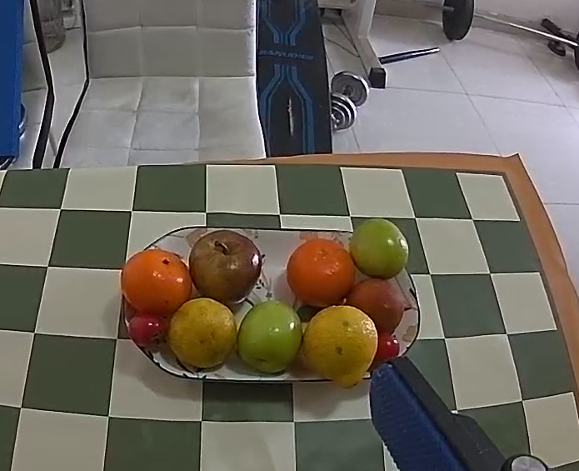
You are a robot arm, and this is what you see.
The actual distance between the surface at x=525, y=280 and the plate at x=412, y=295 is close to 17.2 cm.
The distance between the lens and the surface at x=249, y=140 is 103.0 cm.
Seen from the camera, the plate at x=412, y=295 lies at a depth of 48.3 cm.
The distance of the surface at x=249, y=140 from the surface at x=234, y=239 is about 61.5 cm.
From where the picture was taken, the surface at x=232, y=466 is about 39.0 cm away.
